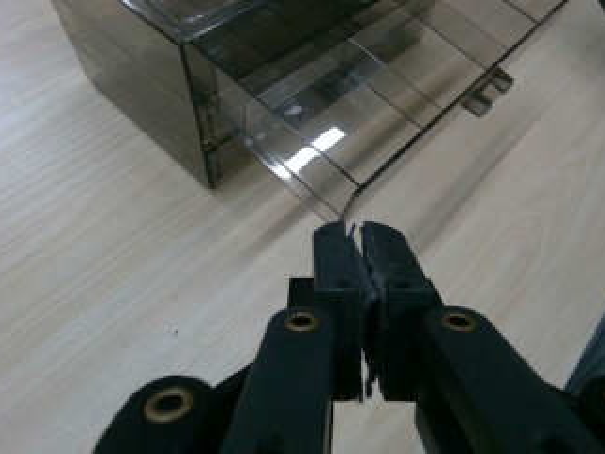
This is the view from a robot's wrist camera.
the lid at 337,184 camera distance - 16.6 centimetres.
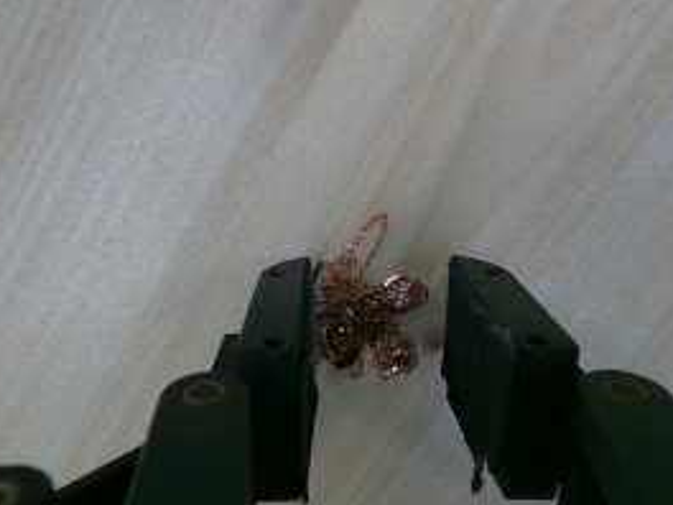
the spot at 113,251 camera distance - 11.1 centimetres.
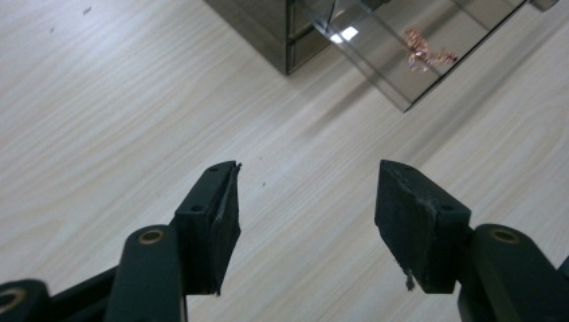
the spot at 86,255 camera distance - 18.8 centimetres.
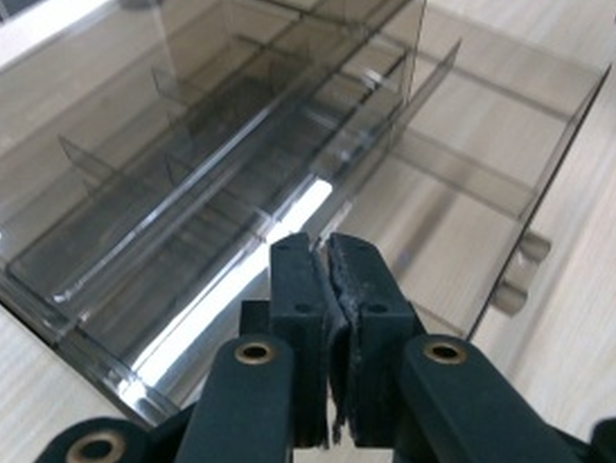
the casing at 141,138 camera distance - 29.5 centimetres.
